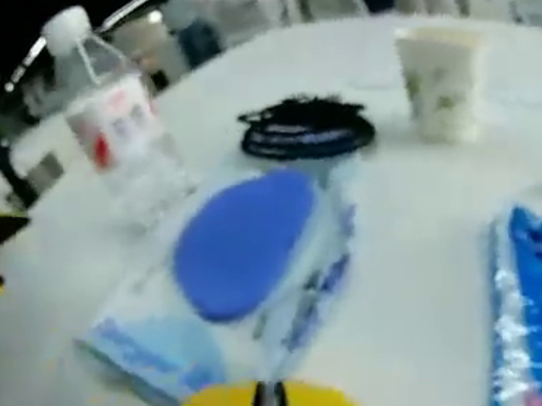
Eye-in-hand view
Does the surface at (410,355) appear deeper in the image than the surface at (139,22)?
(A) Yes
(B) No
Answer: (B)
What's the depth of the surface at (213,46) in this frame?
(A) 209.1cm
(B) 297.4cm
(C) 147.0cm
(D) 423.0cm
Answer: (B)
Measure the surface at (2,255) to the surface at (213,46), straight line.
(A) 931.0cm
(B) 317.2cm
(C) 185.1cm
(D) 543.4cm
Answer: (B)
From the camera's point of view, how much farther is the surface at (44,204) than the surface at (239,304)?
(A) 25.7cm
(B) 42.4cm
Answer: (A)
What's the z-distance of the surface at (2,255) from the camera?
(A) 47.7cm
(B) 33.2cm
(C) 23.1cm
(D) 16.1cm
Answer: (B)
